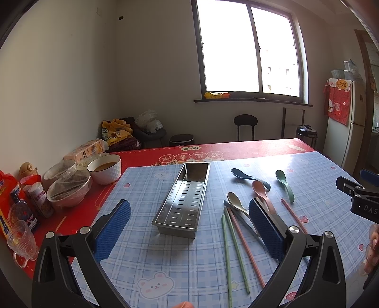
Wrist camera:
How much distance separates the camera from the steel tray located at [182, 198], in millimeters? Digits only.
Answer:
405
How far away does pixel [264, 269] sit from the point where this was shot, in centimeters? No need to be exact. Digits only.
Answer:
18
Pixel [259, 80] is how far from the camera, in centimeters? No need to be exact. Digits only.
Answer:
137
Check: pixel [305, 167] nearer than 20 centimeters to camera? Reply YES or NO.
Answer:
NO
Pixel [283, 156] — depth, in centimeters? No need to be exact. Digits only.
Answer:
57
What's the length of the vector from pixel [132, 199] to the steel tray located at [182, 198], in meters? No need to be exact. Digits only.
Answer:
0.15
